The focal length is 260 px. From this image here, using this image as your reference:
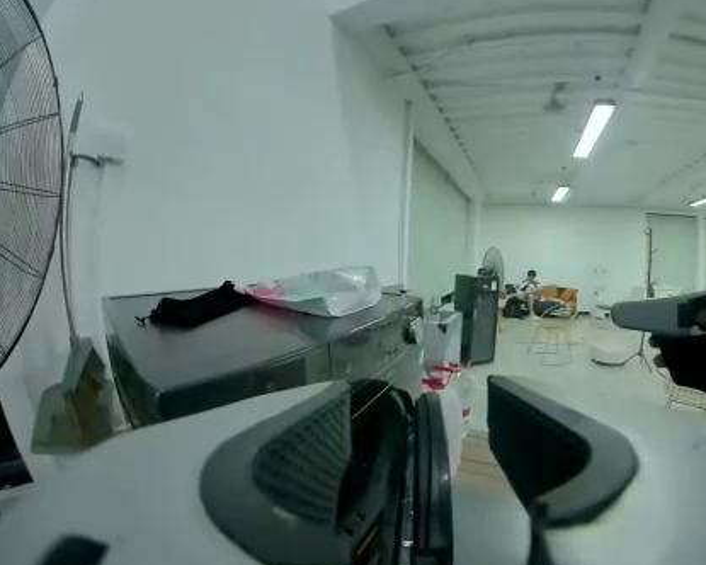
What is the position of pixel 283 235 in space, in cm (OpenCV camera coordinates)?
(-32.4, -21.1, 118.7)

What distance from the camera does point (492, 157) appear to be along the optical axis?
3279mm

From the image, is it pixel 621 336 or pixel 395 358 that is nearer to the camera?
pixel 395 358

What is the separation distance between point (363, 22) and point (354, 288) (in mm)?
1689

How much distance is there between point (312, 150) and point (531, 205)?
16.863 feet

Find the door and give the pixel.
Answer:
(426, 507)

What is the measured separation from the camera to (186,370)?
0.23 m

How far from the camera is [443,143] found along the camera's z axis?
112.52 inches

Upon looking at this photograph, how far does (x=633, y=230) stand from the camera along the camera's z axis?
3.31 m

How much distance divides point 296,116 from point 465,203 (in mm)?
4476

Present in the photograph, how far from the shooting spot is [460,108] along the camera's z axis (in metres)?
2.21

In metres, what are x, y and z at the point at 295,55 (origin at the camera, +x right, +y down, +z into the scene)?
(-0.344, -1.096, 1.016)

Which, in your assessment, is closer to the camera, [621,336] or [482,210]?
[621,336]

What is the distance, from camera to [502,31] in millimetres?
1096

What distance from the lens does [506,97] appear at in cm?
182.8

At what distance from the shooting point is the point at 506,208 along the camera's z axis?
4701 mm

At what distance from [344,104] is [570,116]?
2442 millimetres

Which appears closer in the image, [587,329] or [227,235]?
[227,235]
